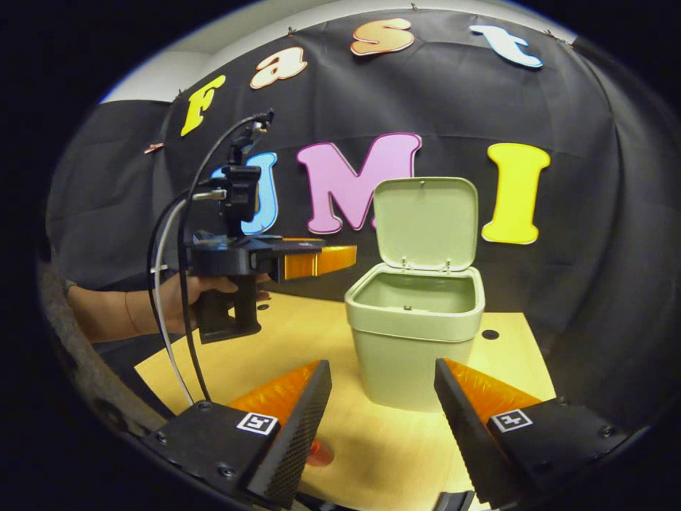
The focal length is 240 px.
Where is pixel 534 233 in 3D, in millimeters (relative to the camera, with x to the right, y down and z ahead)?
(474, -71, 432)

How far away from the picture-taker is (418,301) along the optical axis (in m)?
0.457

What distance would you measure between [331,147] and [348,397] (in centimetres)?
65.5

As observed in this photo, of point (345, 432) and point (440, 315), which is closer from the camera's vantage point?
point (440, 315)

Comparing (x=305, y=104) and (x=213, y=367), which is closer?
(x=213, y=367)

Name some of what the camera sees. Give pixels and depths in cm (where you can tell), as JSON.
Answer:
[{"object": "pale green bin", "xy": [416, 352], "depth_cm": 25.5}, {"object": "wooden table", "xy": [380, 446]}]

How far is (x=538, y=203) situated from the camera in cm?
39.9

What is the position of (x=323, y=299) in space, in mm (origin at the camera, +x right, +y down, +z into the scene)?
(-64, 182, 840)

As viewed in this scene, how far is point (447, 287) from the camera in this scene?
41.6 centimetres

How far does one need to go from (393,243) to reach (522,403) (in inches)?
15.11

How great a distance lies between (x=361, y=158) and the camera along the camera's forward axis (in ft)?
1.763

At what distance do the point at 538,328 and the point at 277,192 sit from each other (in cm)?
96.2

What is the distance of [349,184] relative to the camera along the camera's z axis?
579mm

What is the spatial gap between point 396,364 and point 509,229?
45.2cm

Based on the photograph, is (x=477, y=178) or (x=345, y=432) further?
(x=477, y=178)

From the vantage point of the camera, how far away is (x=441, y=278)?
0.409m

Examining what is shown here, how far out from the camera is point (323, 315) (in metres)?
0.733

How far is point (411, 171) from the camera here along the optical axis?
1.649 feet
